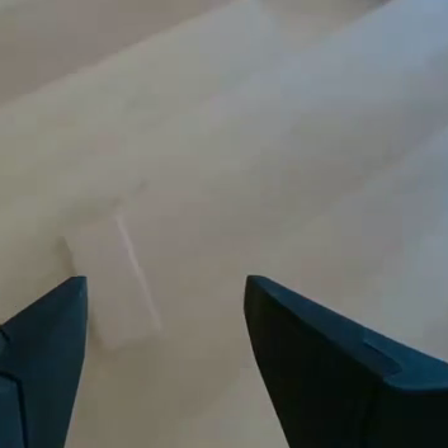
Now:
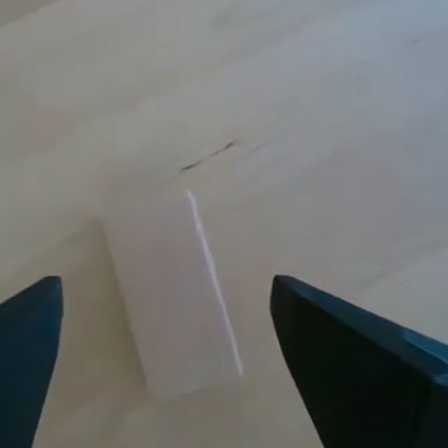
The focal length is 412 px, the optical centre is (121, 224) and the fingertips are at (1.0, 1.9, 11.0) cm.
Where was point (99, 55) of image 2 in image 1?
[51, 132]
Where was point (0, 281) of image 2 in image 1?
out of view
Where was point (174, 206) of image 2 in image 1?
[108, 226]
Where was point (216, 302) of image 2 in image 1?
[139, 283]
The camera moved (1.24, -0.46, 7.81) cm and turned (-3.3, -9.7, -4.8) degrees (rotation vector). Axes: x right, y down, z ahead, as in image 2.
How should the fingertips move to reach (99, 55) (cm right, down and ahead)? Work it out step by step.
Same point in image 1: (51, 132)
Lens distortion: small
Without the rotation = (51, 132) rotated by (3.3, 9.7, 4.8) degrees = (130, 105)
Parallax in y = 105 - 55 = 50 px
Pixels from centre = 105 - 224 = -119 px
Depth = (focal length * move down - pixels from centre * move ahead) / parallax = (412 * (-0.46) - (-119) * 7.81) / 50 = (-189.52 - (-929.39)) / 50 = 739.87 / 50 = 14.8 cm
Right of the camera = (x - centre x) * depth / focal length = (99 - 121) * 14.8 / 412 = -0.8 cm
Down from the camera = (y - centre y) * depth / focal length = (55 - 224) * 14.8 / 412 = -6.1 cm
From the fingertips = (right, down, depth) - fingertips = (-0.8, -6.1, 14.8) - (1.0, 1.9, 11.0) = (-1.8, -8.0, 3.8) cm
Between the fingers? no
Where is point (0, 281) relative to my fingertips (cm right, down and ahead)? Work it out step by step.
Same point in image 1: out of view, so can't triangulate
Depth ~ 14.6 cm
Right of the camera = (x - centre x) * depth / focal length = (0 - 121) * 14.6 / 412 = -4.3 cm
Down from the camera = (y - centre y) * depth / focal length = (281 - 224) * 14.6 / 412 = 2.0 cm
From the fingertips = (right, down, depth) - fingertips = (-4.3, 2.0, 14.6) - (1.0, 1.9, 11.0) = (-5.3, 0.1, 3.6) cm
Between the fingers? no
